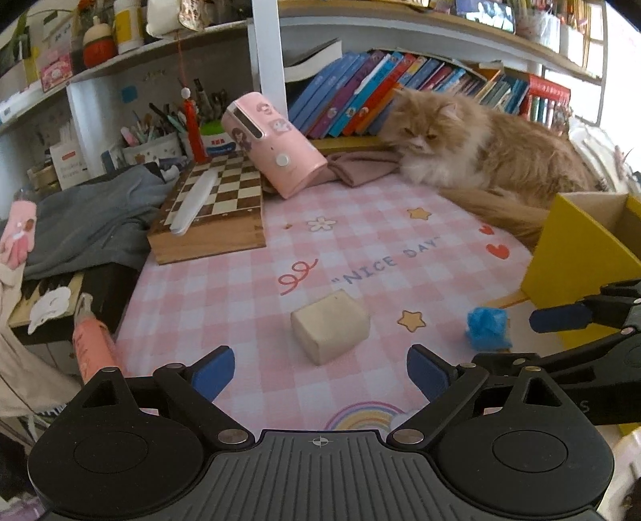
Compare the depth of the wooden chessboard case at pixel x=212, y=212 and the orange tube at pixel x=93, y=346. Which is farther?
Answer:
The wooden chessboard case.
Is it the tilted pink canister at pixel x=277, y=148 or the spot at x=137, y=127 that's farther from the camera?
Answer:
The spot at x=137, y=127.
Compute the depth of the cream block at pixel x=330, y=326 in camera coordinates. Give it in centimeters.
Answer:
22.7 centimeters.
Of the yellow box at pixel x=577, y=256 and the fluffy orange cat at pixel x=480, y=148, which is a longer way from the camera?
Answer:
The fluffy orange cat.
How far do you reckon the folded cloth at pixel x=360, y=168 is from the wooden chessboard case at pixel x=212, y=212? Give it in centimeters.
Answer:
26.8 centimeters.
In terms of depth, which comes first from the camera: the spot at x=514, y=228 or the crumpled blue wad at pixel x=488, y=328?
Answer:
The crumpled blue wad at pixel x=488, y=328.
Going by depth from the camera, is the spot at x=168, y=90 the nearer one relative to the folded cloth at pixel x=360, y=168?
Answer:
No.
